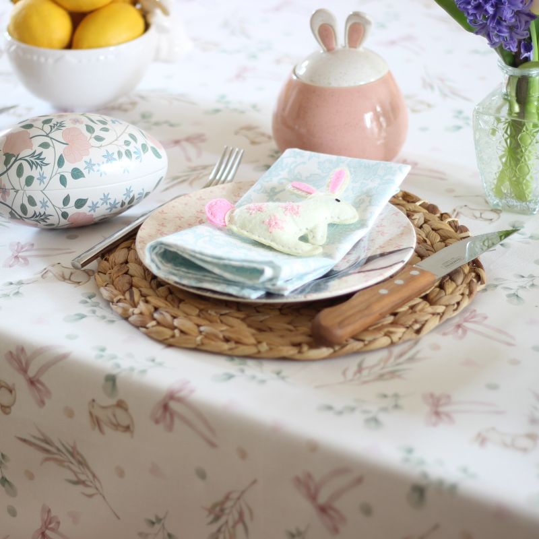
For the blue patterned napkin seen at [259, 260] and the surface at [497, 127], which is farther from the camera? surface at [497, 127]
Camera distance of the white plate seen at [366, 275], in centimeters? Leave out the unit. 76.0
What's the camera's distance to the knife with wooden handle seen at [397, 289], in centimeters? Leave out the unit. 73.9
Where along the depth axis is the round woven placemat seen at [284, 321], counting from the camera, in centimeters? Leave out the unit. 75.3
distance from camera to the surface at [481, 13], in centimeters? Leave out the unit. 80.0
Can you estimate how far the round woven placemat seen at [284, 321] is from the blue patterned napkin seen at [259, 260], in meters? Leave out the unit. 0.045
